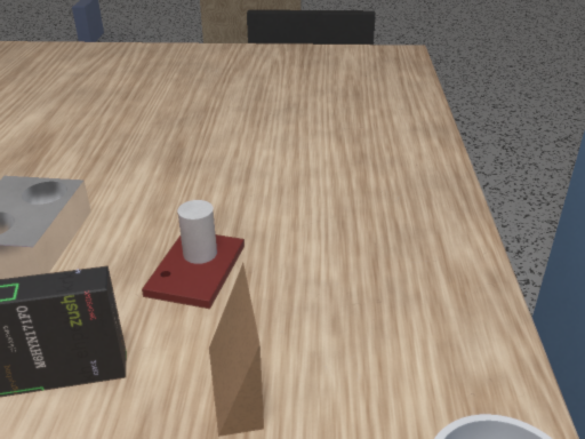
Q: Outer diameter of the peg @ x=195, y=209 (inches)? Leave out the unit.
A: 1.0
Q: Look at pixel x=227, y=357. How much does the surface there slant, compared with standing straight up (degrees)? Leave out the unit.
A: 21
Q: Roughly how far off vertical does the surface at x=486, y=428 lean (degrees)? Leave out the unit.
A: 1
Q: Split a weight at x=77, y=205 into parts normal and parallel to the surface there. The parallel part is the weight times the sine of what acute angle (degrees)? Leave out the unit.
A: 90
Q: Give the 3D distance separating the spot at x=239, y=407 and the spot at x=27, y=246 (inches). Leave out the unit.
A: 8.4
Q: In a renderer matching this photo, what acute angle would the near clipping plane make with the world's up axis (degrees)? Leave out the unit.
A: 34
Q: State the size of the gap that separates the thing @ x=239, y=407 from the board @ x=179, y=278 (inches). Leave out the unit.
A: 1.5
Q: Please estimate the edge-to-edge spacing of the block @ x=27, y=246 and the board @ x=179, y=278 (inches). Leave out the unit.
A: 3.2
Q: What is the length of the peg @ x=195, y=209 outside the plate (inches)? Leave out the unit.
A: 1.6
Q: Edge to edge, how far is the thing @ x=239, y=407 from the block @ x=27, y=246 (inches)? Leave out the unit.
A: 5.9
